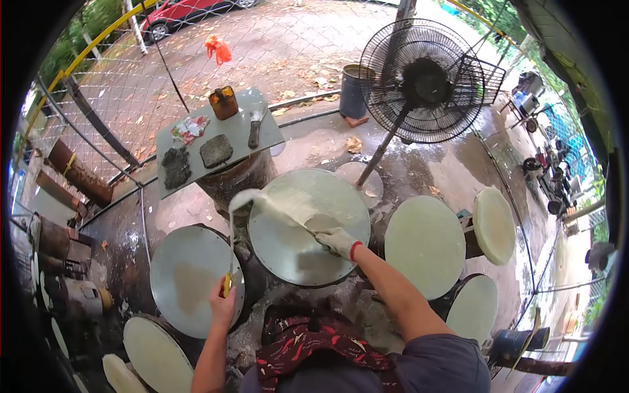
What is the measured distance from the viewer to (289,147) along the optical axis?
1.68 meters

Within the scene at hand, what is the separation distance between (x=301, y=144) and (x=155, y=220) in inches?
58.64

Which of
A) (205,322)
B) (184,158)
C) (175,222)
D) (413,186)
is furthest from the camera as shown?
(413,186)

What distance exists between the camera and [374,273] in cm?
42.8

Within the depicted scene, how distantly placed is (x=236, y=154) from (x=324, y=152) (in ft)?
3.89

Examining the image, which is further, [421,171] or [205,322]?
[421,171]

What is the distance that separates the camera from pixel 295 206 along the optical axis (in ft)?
2.12

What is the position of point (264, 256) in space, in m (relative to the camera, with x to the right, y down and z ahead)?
(-0.160, 0.176, 0.590)

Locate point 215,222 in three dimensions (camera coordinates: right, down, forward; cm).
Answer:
(-77.9, 18.0, 141.9)

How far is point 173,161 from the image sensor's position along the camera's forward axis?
0.56 metres

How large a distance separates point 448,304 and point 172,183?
3.655ft

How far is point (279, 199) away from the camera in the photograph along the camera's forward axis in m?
0.65

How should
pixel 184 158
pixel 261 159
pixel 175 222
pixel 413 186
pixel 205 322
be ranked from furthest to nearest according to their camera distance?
pixel 413 186
pixel 175 222
pixel 261 159
pixel 184 158
pixel 205 322

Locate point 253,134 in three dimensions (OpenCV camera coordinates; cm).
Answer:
(-20.6, -21.6, 61.8)

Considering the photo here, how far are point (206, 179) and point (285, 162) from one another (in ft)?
3.45

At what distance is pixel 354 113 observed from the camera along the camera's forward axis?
1765 mm

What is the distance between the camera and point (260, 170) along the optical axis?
76.7 cm

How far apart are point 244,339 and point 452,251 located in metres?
1.42

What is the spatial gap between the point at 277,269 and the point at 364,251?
0.888ft

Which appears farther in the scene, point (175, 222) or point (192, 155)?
point (175, 222)

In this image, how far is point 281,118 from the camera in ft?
5.94

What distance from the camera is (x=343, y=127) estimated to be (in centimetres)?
185.4
